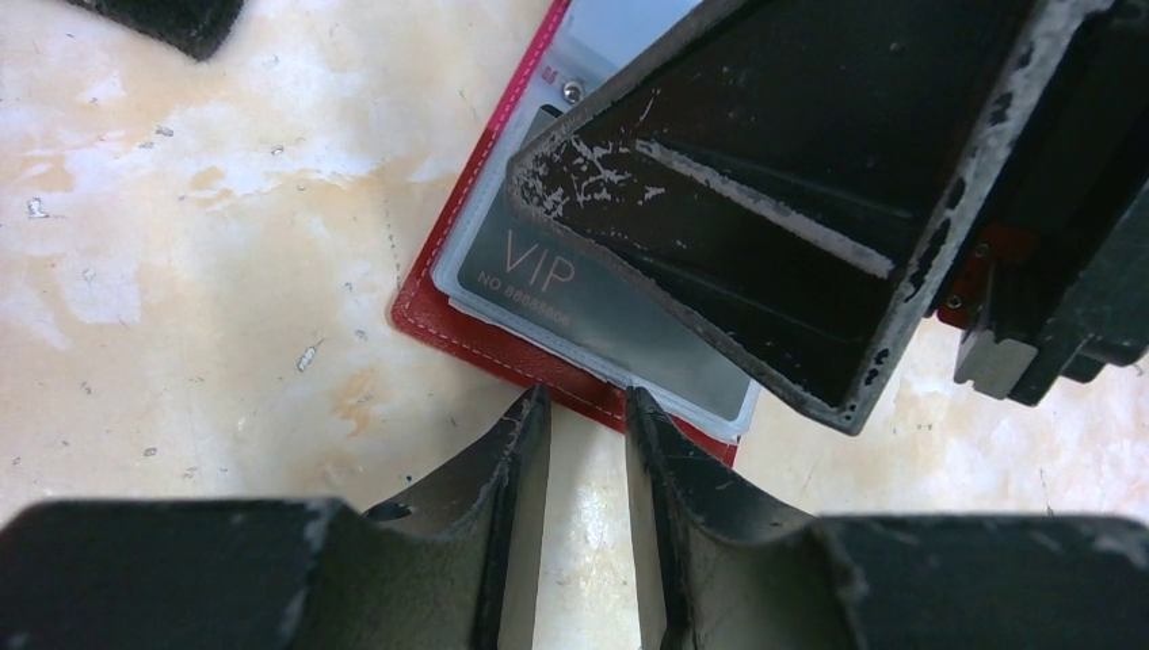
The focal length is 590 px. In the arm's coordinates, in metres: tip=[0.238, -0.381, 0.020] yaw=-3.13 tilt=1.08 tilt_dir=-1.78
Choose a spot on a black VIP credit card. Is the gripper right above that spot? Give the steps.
Black VIP credit card: at (533, 276)
Where the gripper would land: (584, 401)
Offset right in the picture ≈ -0.015 m
Offset up in the picture ≈ 0.031 m
Picture right, in the arm's axes = (cos(yaw), sin(yaw)) = (cos(-3.13), sin(-3.13)) = (-1.000, -0.012)
Picture up, in the arm's axes = (-sin(yaw), cos(yaw)) = (0.012, -1.000)
Move = offset right × picture right + offset up × picture up = -0.015 × (-1.000, -0.012) + 0.031 × (0.012, -1.000) = (0.015, -0.031) m
Goal = tip + move = (0.238, -0.381) + (0.015, -0.031) = (0.253, -0.412) m
Distance to move = √(0.015² + (-0.031)²) = 0.034 m
Lined up (within 0.02 m)? 0.034 ≥ 0.02, so no
